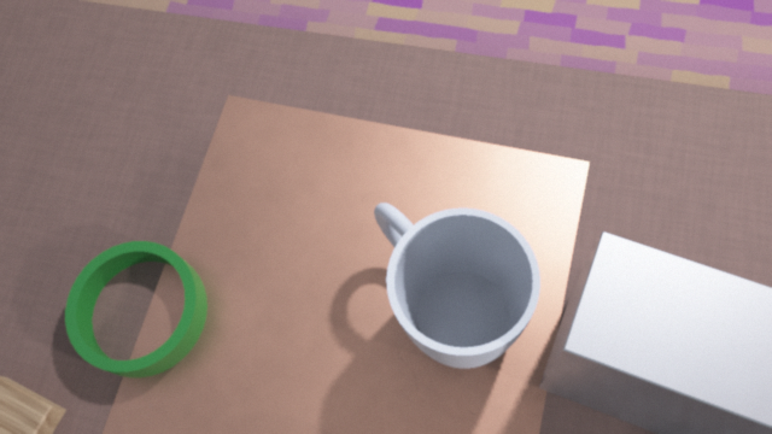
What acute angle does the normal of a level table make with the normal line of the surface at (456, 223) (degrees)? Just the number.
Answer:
88
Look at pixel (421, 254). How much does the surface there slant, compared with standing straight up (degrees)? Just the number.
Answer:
5
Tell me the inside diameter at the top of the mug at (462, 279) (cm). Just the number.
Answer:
7.8
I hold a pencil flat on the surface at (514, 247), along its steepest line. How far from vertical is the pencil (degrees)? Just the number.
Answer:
3
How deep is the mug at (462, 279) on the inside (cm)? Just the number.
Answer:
8.9
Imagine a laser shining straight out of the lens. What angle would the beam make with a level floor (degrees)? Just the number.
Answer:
68
